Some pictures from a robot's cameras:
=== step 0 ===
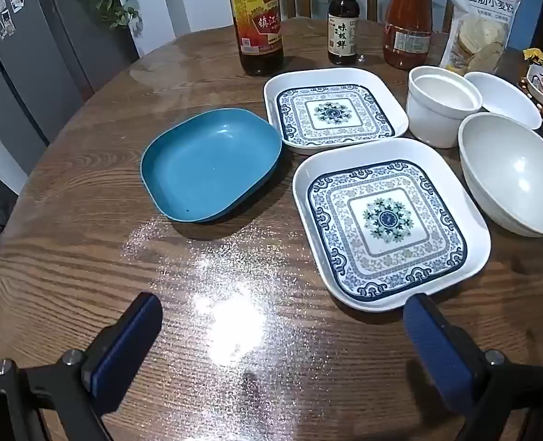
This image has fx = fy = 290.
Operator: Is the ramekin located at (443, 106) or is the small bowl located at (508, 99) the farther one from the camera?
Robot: the small bowl
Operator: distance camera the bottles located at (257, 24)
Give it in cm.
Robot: 30.1 cm
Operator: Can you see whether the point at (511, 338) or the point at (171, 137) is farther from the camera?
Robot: the point at (171, 137)
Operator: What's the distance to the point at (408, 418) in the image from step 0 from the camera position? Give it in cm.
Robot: 14.3 cm
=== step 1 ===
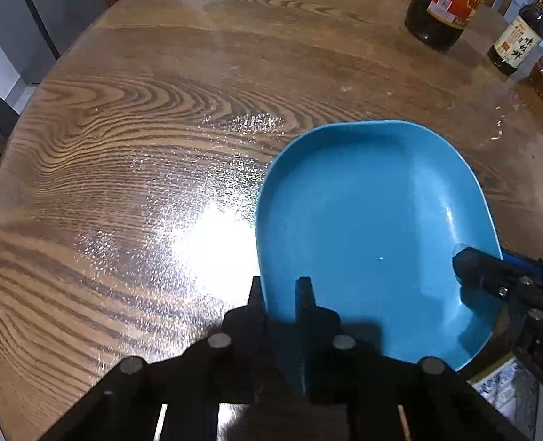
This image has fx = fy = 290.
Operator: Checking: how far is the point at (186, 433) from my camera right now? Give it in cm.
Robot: 4.8 cm
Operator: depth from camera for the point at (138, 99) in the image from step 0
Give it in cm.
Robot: 38.6 cm
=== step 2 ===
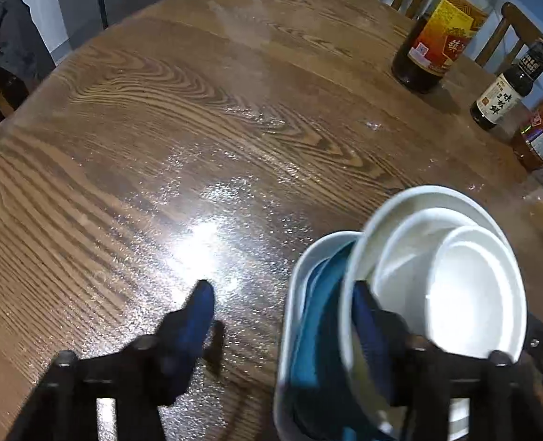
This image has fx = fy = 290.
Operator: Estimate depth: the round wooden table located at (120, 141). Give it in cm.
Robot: 20.0 cm
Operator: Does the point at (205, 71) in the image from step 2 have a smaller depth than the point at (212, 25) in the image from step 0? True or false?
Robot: true
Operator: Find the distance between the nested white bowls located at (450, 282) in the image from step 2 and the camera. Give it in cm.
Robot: 12.0 cm
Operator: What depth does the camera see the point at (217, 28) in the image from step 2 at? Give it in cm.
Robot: 27.3 cm
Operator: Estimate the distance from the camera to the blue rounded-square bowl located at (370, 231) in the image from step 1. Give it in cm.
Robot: 13.5 cm
